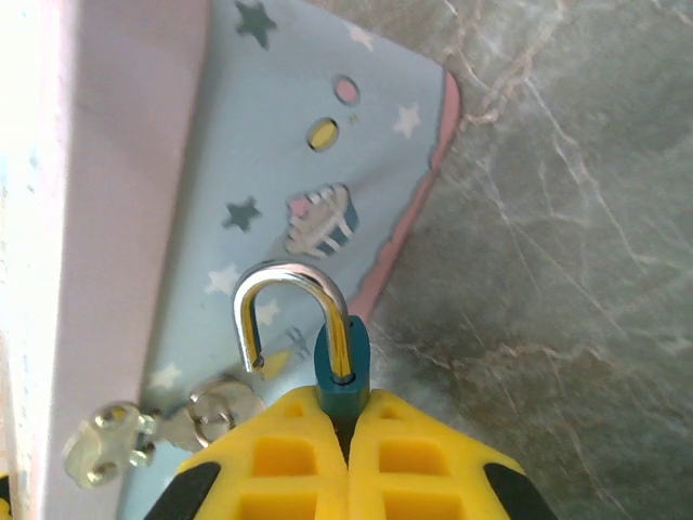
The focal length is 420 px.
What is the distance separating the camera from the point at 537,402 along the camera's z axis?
8.3 cm

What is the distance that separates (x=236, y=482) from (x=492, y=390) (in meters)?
0.056

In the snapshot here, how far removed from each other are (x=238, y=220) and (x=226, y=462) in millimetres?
38

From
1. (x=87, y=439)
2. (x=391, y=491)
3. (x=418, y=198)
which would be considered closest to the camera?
(x=391, y=491)

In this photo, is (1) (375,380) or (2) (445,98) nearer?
(2) (445,98)

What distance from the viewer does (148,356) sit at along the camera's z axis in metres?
0.078

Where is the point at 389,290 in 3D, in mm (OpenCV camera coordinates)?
(10, 9, 111)

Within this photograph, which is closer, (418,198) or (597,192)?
(597,192)

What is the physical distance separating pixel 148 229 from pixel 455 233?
6.3 centimetres

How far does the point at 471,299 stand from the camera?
0.307ft

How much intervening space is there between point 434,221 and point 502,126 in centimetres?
2.6

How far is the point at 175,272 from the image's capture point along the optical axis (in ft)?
0.235

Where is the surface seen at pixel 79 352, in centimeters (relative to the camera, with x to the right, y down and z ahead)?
(-4.4, 1.6, 6.9)

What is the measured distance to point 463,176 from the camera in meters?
0.094

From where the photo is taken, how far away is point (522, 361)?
3.35 inches

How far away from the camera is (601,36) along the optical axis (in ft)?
0.239

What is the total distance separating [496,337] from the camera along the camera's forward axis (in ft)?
0.293

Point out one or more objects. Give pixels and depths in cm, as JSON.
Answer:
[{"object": "pale-blue tin box", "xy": [314, 141], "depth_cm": 7.2}, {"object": "silvery key", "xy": [108, 444], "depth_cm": 8.2}, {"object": "teal padlock", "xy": [341, 368], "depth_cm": 8.0}]
